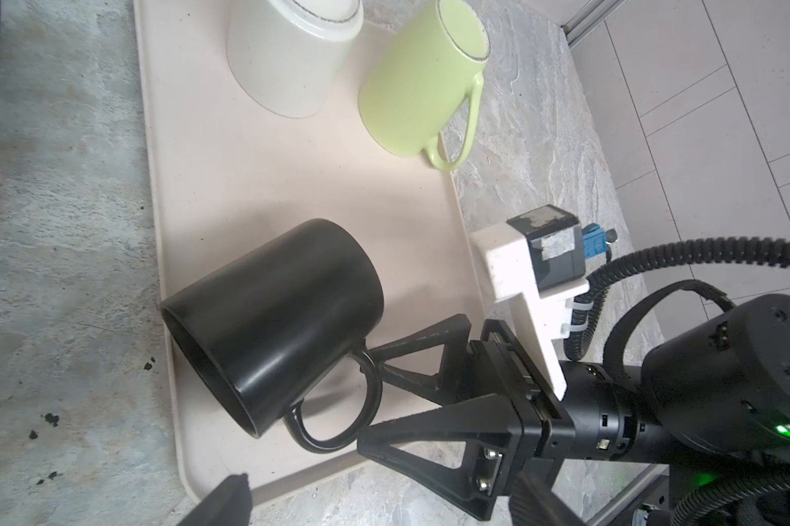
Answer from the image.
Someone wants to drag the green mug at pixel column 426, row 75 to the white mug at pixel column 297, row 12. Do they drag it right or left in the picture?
left

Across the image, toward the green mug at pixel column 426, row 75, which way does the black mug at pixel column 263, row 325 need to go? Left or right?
right

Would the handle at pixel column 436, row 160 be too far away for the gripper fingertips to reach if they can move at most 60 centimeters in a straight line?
No.

